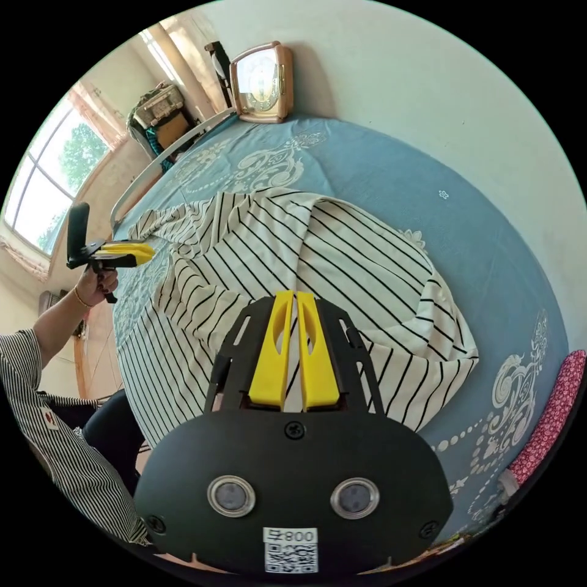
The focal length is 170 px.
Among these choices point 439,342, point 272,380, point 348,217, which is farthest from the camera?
point 348,217

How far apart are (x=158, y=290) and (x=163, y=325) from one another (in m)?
0.087

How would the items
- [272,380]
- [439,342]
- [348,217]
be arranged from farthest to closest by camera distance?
1. [348,217]
2. [439,342]
3. [272,380]

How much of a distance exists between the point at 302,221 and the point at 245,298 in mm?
157

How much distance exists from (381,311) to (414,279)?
7.1cm

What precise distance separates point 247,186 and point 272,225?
177mm

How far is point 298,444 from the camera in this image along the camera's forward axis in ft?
0.132

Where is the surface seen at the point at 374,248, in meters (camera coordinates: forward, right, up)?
(0.238, 0.124, 0.075)

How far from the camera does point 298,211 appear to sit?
27.8cm

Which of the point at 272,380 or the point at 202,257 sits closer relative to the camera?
the point at 272,380

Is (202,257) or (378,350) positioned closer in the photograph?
(378,350)

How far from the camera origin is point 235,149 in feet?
1.491

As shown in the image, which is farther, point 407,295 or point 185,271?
point 185,271

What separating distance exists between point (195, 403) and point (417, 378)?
13.32 inches

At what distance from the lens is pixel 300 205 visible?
284mm

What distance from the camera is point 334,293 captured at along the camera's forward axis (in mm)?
238

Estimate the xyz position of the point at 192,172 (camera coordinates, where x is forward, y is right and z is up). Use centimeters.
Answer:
(48.6, -38.2, 48.0)

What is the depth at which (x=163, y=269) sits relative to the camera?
0.356m

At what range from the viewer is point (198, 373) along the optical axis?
25.0 centimetres

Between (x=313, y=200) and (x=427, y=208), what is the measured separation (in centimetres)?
21.5

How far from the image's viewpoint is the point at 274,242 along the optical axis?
282 millimetres

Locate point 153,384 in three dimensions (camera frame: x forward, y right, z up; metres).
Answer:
(0.265, -0.295, -0.185)

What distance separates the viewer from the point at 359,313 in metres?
0.222
